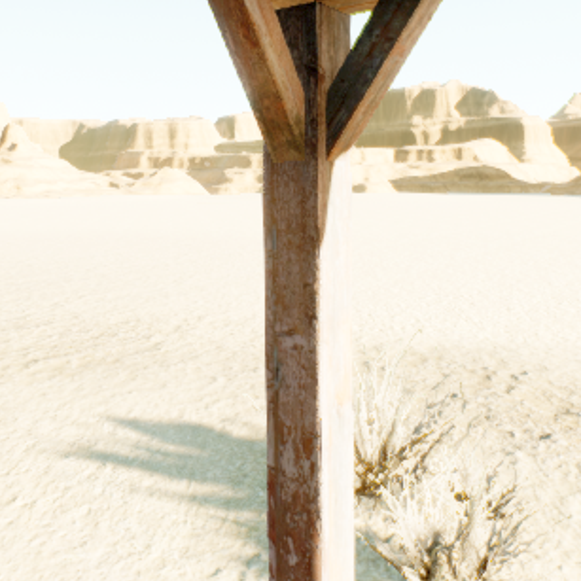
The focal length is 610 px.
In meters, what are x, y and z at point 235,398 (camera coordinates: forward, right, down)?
(7.52, -0.70, 1.25)

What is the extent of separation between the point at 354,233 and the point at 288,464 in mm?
28977

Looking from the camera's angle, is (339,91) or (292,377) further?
(292,377)

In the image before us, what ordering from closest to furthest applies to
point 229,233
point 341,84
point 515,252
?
point 341,84
point 515,252
point 229,233

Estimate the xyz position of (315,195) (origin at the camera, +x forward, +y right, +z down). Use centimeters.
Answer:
(154, 6, -25)

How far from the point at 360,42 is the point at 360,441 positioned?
4445 mm

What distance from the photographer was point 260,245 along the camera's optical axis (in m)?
25.0

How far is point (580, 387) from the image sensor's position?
817cm

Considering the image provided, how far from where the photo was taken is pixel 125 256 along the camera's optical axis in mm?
21246

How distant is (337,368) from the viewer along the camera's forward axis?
1.68m

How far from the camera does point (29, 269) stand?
18.0 meters

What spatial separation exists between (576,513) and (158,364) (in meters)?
5.52

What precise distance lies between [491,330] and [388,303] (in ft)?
8.65

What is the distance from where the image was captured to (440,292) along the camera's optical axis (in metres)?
14.6

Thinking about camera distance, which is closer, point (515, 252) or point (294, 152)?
point (294, 152)

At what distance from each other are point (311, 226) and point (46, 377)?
7.51 m

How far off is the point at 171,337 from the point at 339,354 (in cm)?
887

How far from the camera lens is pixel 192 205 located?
68635 mm

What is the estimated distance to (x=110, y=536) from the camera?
466 centimetres

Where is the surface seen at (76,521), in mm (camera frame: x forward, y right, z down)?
(4836, -1678, 1753)

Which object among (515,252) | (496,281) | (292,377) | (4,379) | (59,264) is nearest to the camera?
(292,377)

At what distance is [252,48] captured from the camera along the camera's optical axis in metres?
1.35

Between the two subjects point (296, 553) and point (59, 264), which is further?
point (59, 264)
